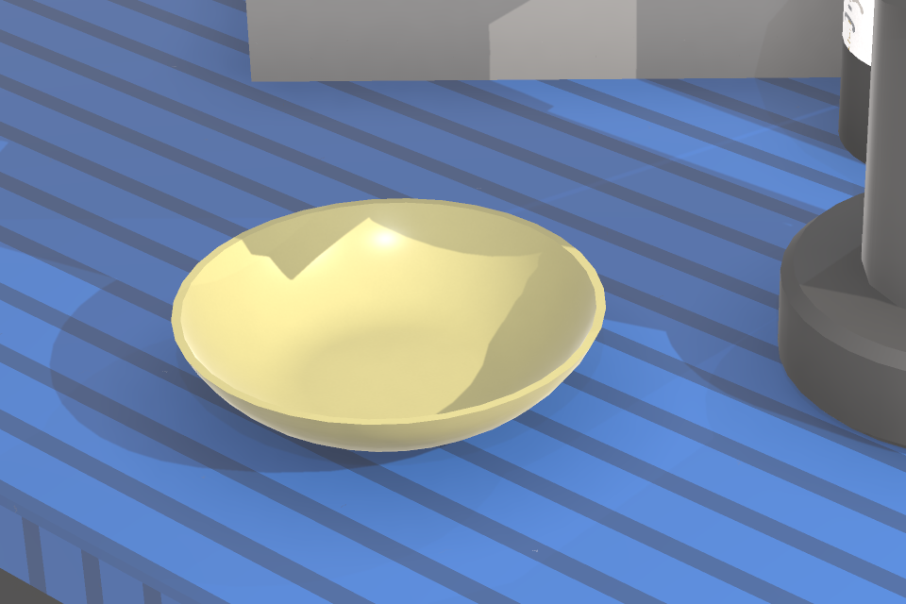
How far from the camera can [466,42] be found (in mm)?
1141

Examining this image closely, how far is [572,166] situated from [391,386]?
0.165 meters

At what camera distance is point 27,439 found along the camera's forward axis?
3.094 ft

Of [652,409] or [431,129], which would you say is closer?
[652,409]

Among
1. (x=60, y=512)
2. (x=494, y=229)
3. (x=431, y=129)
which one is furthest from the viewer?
(x=431, y=129)

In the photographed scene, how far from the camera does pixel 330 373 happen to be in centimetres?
96.4

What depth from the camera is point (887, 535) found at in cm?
88.7

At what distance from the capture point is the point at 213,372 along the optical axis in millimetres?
937

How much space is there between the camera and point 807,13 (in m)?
1.130

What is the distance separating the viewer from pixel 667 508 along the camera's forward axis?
902 mm

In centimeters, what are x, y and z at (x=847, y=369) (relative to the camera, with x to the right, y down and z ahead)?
(12.3, 2.1, 92.1)

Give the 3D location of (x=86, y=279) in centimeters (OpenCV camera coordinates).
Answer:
(-12.7, -0.8, 102.7)

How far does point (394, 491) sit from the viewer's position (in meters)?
0.913

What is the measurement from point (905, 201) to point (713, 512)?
113 mm

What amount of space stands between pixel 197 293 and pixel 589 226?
16.0cm

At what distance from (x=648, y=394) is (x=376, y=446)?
4.04 inches

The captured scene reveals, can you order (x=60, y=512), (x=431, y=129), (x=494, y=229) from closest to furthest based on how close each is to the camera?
(x=60, y=512) → (x=494, y=229) → (x=431, y=129)

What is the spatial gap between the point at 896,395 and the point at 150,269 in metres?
0.273

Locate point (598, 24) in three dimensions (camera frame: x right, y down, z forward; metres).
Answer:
(0.056, -0.106, 1.135)

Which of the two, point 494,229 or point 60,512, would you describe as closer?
point 60,512

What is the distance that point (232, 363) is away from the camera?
3.132 feet

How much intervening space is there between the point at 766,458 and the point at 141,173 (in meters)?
0.288

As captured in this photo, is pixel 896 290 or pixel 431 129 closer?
pixel 896 290
